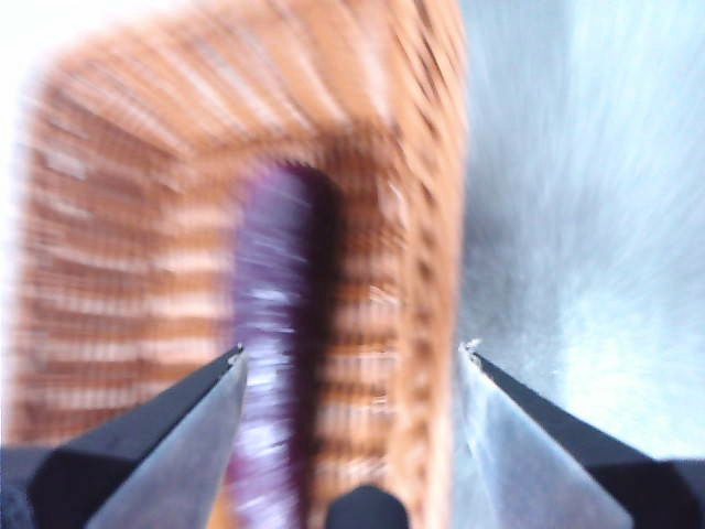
(1) Give me the range from the camera to pixel (261, 306).
A) 17.9 centimetres
B) 31.3 centimetres
Solution: A
(2) am i right that pixel (183, 294) is further from camera than pixel (680, 164)
A) No
B) Yes
Solution: B
(3) Distance of pixel (271, 83) from the lens?
A) 8.5 centimetres
B) 13.0 centimetres
C) 30.2 centimetres
D) 19.8 centimetres
Solution: D
(4) depth from camera for pixel (559, 299)
A) 28.0 centimetres
B) 11.7 centimetres
C) 18.1 centimetres
Solution: C
